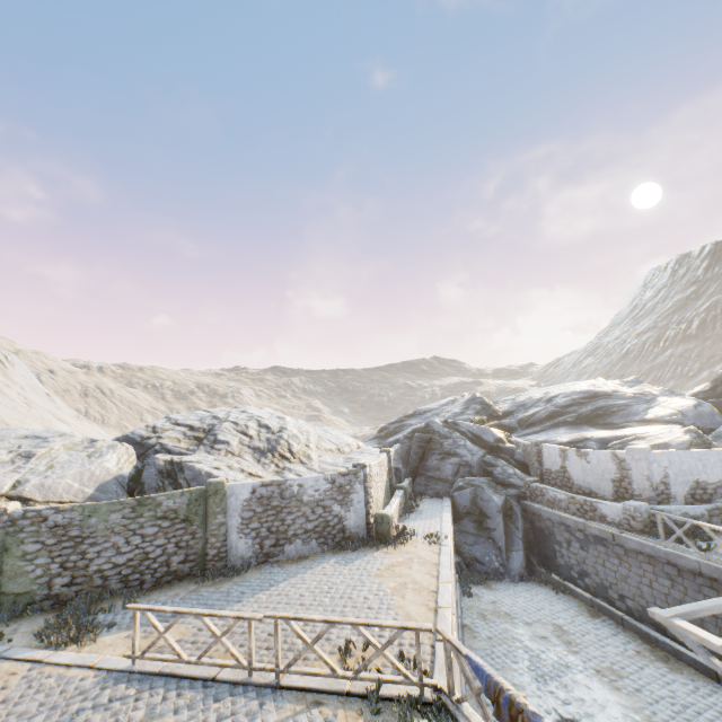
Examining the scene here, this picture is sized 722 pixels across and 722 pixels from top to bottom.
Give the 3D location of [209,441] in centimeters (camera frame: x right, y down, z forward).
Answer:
(-877, 466, 2088)

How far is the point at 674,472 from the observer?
48.0ft

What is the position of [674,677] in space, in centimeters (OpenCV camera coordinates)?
(958, 968, 1105)

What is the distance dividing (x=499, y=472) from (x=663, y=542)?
929cm

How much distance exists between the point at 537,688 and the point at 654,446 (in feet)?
44.3

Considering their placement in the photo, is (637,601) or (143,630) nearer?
(143,630)

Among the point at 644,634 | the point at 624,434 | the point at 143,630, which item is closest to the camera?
the point at 143,630

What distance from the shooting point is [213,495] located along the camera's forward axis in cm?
1322

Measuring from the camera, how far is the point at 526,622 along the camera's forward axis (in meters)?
14.4

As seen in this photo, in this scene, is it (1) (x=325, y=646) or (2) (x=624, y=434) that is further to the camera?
(2) (x=624, y=434)

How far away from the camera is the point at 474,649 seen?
42.5ft

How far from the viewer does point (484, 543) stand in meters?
19.1

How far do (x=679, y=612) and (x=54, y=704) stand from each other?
560 inches

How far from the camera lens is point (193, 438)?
850 inches

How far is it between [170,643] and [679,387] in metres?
103

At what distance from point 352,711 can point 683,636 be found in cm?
826

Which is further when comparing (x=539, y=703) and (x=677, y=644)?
(x=677, y=644)

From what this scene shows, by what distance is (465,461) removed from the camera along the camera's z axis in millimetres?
22094

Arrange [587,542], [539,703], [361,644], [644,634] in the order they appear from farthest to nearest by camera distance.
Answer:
[587,542] > [644,634] > [539,703] > [361,644]

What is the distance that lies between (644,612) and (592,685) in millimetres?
3990

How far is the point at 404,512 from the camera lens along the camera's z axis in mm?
19047

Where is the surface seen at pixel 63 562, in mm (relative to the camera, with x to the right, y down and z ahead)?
(-9457, 6406, 11484)

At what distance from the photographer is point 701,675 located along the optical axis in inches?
436
